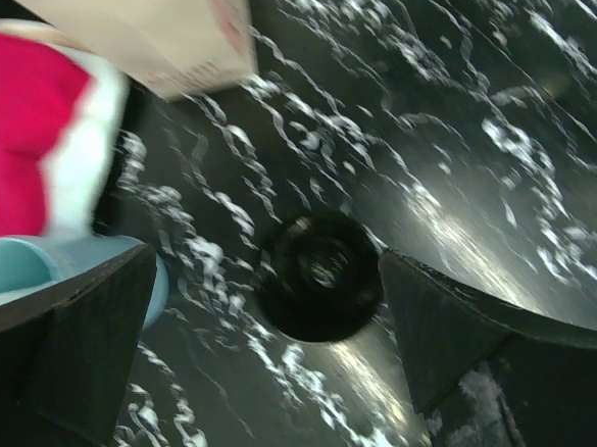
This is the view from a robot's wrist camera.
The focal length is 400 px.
To be level with the pink cloth at (12, 90), the gripper must still advance 281 mm.
To be level with the pale blue cup at (6, 268), the gripper must still advance 98 mm.
To be level with the paper bag at (166, 17), the gripper must still advance 217 mm.
Seen from the wrist camera, the paper bag at (166, 17) is offset from the fingertips by 78 mm to the left.
